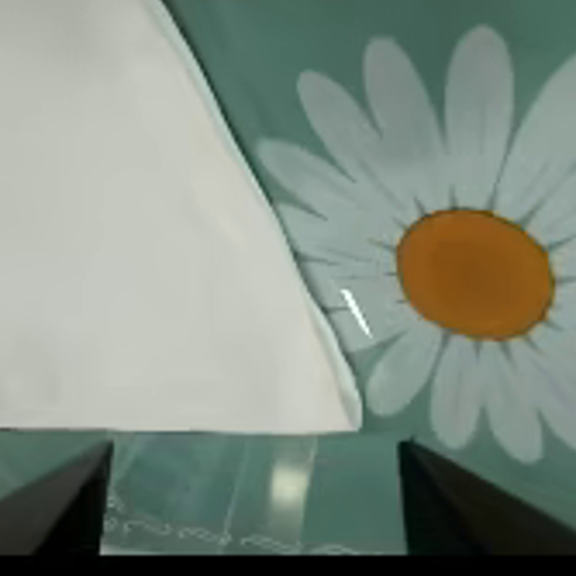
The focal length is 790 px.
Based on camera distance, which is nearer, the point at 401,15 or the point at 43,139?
the point at 401,15

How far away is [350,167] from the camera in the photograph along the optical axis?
195mm

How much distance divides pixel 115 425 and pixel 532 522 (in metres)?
0.202

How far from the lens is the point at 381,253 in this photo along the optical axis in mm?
206

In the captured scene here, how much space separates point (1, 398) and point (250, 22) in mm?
225

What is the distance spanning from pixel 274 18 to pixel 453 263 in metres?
0.073

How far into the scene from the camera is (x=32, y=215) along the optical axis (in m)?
0.255

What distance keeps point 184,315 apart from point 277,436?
0.191ft

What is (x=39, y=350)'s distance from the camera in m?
0.305

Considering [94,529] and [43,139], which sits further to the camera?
[43,139]

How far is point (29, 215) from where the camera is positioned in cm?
25.6

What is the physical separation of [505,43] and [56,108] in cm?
12.4

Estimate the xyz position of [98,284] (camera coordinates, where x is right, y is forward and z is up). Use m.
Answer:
(-0.063, 0.262, 0.001)

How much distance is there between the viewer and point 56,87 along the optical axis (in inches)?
8.53

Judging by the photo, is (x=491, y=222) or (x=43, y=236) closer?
(x=491, y=222)

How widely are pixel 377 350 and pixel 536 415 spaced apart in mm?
46

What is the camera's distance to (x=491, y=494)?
0.160 m

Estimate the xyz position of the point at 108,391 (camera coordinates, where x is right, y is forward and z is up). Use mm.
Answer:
(-69, 300, -40)

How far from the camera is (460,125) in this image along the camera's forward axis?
17.7cm

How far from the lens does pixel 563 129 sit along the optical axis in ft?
0.550

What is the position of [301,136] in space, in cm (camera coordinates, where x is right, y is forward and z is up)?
(0.3, 19.5, 3.7)
